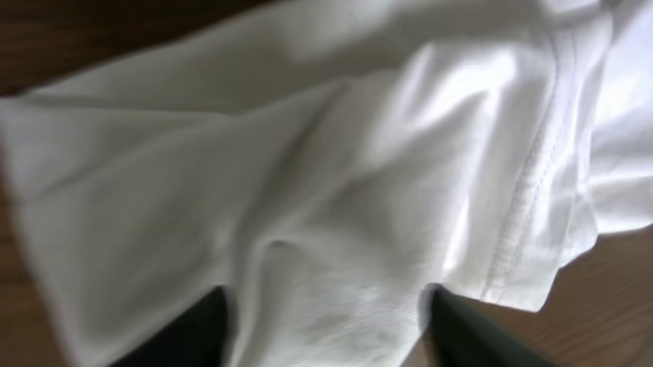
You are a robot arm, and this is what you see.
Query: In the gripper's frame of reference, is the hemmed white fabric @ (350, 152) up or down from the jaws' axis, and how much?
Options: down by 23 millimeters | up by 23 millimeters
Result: up by 23 millimeters
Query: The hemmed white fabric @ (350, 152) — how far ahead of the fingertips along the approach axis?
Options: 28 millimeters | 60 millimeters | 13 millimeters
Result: 60 millimeters
